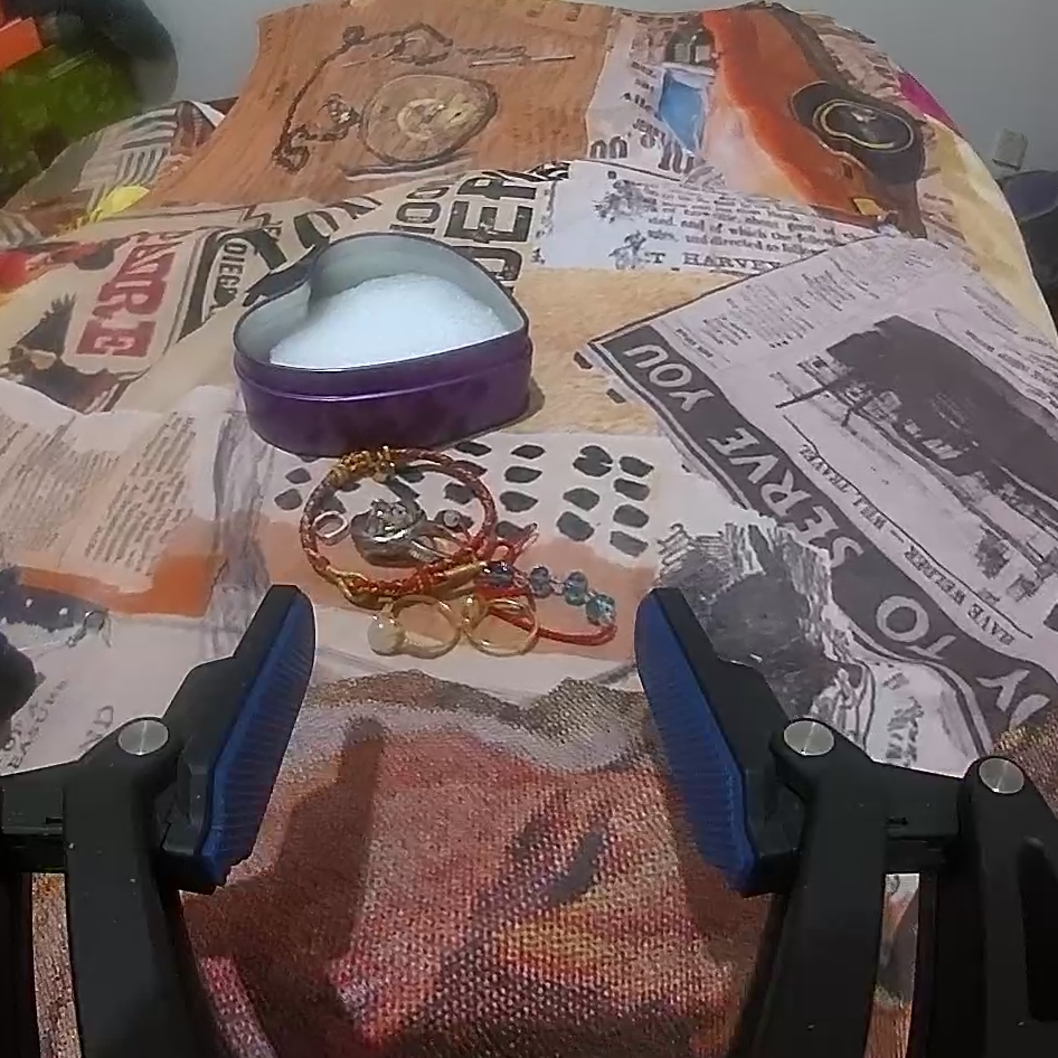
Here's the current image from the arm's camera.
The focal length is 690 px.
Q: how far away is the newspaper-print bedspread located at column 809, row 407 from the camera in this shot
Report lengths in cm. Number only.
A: 22.3
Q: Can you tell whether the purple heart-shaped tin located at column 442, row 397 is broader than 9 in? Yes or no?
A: No.
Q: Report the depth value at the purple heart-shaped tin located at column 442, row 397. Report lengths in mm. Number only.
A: 222
